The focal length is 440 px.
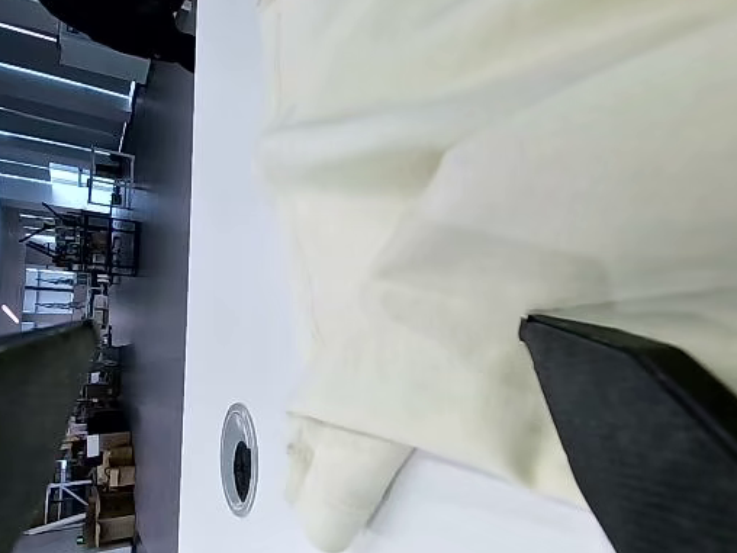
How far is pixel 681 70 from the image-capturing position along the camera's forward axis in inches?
3.51

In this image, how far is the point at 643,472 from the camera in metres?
0.062

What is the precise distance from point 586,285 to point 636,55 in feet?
0.152

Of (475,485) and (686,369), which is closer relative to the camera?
(686,369)

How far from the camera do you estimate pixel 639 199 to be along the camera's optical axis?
92 millimetres

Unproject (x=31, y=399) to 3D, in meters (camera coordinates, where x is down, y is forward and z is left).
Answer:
(0.020, 0.067, 0.055)

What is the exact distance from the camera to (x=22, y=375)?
0.066m

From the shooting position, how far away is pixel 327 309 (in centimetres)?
19.2

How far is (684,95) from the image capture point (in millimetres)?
88

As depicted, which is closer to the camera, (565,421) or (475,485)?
(565,421)

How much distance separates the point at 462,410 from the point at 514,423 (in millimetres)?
16

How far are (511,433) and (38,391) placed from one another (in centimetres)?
9.9

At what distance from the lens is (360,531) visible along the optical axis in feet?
0.512

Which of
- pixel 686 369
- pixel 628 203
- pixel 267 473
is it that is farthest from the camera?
pixel 267 473

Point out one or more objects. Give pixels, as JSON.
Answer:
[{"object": "cloth", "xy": [489, 144]}]

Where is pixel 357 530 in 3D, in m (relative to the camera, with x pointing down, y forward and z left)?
(0.096, 0.157, 0.004)

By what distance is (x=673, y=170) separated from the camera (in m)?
0.089

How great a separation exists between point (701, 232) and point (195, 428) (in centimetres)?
39.8
